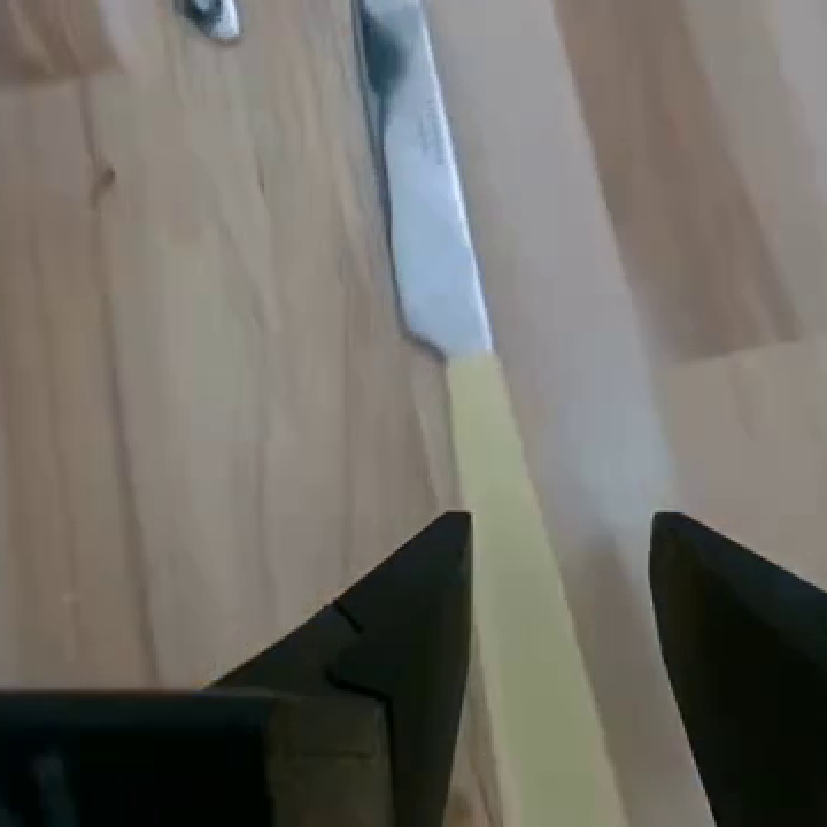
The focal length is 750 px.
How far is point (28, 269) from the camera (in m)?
0.145
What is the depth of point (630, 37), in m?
0.154
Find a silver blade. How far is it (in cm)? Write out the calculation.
Position in the image: (435, 267)
Endpoints: (383, 183), (455, 169)
Size in pixels = √((455 − 383)² + (183 − 169)²) = 73 px
Real size ≈ 1.5 cm
Distance from the camera = focal length × real size / size in pixels = 750 × 1.5 / 73 = 15.4 cm
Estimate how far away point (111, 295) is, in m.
0.144
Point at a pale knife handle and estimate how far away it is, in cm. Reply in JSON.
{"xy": [554, 768], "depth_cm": 12.7}
